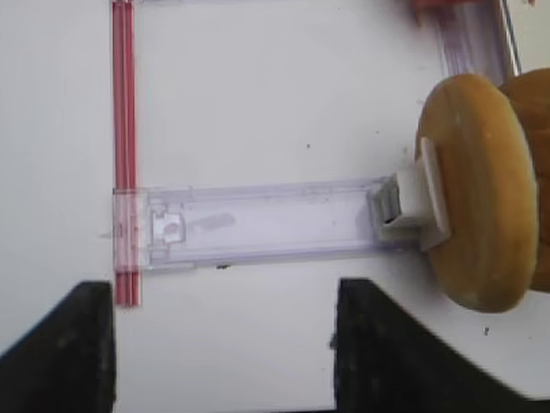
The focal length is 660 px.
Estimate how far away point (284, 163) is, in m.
0.320
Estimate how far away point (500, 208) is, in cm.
21.8
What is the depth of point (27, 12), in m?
0.342
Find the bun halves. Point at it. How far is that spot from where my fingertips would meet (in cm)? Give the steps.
Where the fingertips would meet: pixel (227, 326), depth ≈ 12.1 cm
Bun halves: pixel (478, 192), depth ≈ 23.1 cm
Ahead = object depth - fingertip depth = 23.1 - 12.1 = 11.0 cm
Right of the fingertips ≈ 8.8 cm
Down from the fingertips ≈ -2.1 cm
Straight-line distance = √(ahead² + right² + down²) = √(11.0² + 8.8² + (-2.1)²) = 14.2 cm
